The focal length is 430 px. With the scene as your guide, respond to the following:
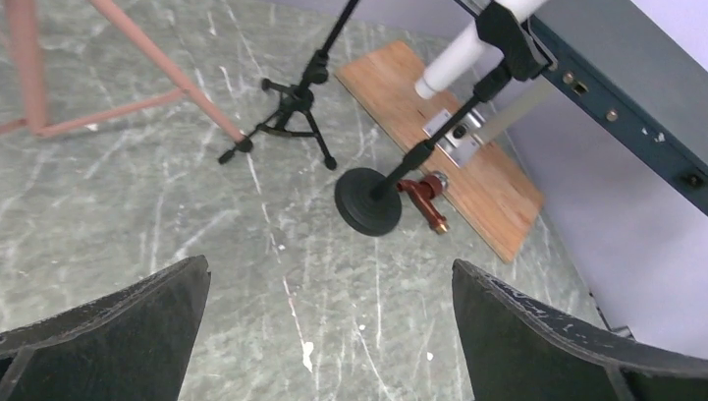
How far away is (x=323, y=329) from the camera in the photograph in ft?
1.655

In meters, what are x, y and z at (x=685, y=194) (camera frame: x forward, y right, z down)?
(0.521, 0.404, -0.008)

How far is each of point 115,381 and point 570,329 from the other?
0.096m

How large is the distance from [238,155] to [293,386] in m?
0.297

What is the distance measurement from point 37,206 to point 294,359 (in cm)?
30.9

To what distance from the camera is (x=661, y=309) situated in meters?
0.769

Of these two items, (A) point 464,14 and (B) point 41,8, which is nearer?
(B) point 41,8

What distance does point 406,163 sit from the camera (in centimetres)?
54.6

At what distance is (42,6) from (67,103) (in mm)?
150

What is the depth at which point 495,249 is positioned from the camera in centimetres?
72.1

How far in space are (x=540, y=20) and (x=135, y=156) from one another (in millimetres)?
473

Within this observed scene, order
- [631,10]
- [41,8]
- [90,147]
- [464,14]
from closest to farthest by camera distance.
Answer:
1. [90,147]
2. [41,8]
3. [631,10]
4. [464,14]

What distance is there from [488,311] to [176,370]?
0.090 m

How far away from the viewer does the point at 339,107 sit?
0.705 metres

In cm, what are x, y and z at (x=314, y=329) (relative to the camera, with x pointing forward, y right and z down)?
(49.9, -4.7, 15.4)

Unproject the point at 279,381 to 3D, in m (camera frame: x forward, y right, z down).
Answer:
(0.450, -0.081, 0.197)

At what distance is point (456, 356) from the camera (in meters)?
0.582

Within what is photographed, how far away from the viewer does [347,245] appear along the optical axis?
0.580 m

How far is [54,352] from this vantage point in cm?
6.9

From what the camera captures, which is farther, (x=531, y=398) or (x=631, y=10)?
(x=631, y=10)

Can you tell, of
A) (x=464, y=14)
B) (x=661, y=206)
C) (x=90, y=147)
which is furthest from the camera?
(x=464, y=14)

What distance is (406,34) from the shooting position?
0.916 m

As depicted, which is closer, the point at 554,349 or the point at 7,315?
the point at 554,349
